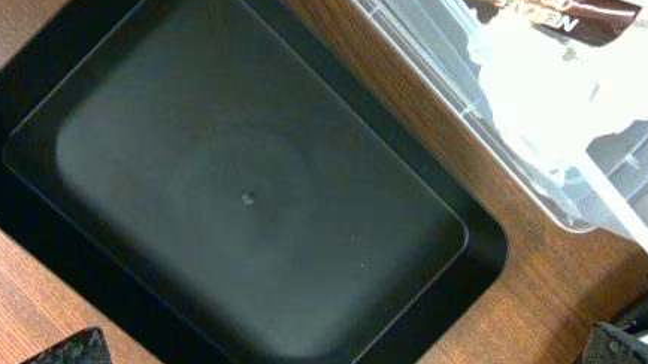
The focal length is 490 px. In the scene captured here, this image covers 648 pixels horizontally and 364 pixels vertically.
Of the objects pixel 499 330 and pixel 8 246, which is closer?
pixel 8 246

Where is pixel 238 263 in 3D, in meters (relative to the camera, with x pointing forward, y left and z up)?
(0.307, 0.053, -0.051)

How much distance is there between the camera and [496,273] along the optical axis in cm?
28.1

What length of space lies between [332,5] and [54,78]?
16.6cm

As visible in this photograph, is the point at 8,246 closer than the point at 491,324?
Yes

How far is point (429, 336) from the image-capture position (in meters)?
0.292

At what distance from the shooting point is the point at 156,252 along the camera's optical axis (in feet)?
0.993

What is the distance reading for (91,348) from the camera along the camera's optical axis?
0.091 metres

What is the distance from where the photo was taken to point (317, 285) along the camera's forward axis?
1.023ft

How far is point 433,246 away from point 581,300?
0.117m

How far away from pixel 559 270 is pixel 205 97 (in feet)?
0.855

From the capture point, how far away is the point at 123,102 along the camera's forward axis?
0.292 meters

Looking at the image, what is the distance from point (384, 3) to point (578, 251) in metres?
0.212

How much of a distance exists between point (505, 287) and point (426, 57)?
0.163 m

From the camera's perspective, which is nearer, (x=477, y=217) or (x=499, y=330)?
(x=477, y=217)

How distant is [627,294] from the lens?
13.05 inches

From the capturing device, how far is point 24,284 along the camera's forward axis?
300 mm

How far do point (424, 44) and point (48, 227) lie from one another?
0.248 meters

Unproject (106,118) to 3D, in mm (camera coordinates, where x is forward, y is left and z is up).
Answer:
(292, 128, 37)

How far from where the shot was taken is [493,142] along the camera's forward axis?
30.8 cm

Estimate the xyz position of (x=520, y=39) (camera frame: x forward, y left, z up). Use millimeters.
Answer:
(288, -120, 87)
